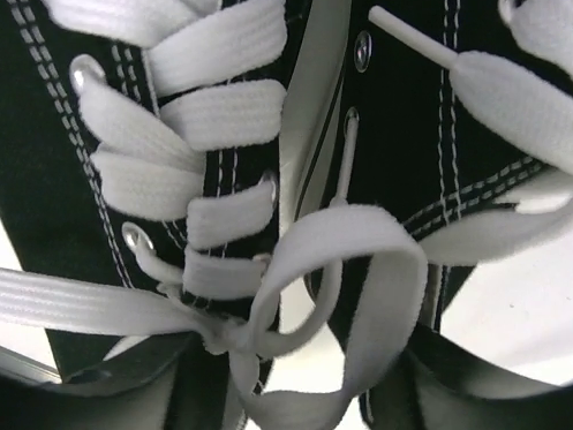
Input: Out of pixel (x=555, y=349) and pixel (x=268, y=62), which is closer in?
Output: pixel (x=268, y=62)
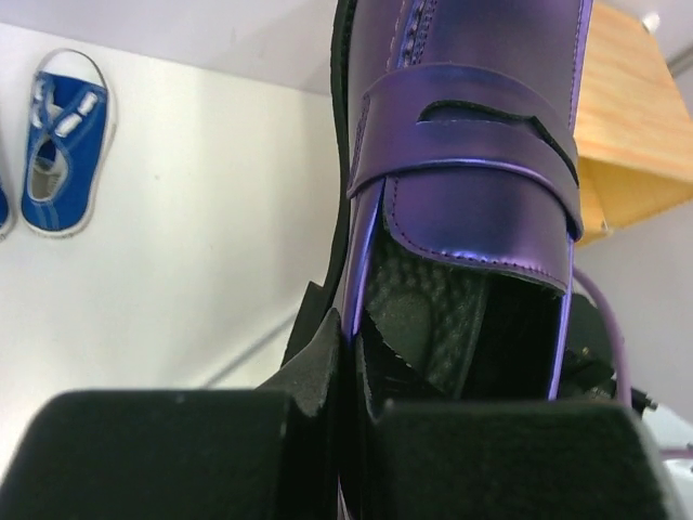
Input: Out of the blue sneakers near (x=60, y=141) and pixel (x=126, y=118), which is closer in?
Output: the blue sneakers near (x=60, y=141)
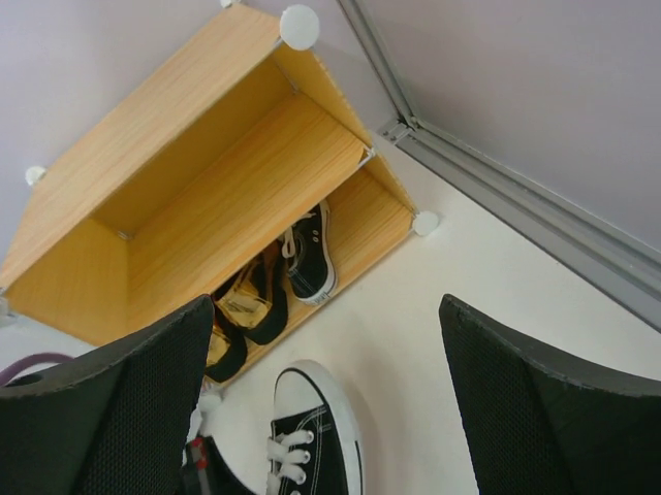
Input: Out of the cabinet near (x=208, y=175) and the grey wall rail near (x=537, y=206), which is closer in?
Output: the grey wall rail
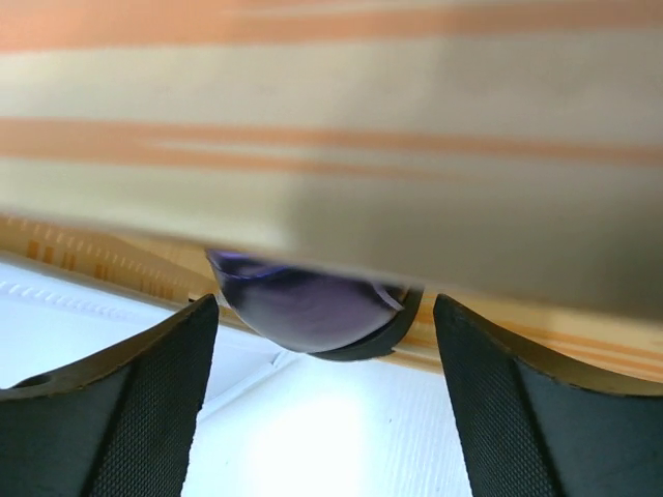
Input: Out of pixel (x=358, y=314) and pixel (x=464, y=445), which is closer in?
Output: pixel (x=464, y=445)
